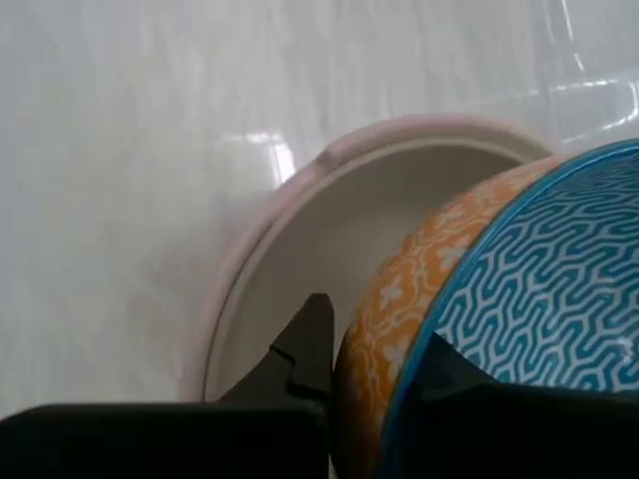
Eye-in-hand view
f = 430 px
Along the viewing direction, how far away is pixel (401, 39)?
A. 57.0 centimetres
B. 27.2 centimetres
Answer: B
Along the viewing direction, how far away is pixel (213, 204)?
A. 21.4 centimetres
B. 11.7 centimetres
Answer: A
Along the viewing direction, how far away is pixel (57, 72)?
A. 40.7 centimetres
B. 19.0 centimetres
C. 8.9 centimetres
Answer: B
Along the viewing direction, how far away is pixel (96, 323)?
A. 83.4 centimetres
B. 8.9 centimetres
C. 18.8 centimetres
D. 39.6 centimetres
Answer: C
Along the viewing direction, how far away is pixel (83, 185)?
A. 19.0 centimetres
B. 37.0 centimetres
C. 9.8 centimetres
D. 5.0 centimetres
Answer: A
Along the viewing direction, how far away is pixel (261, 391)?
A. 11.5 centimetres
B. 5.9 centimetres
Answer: B
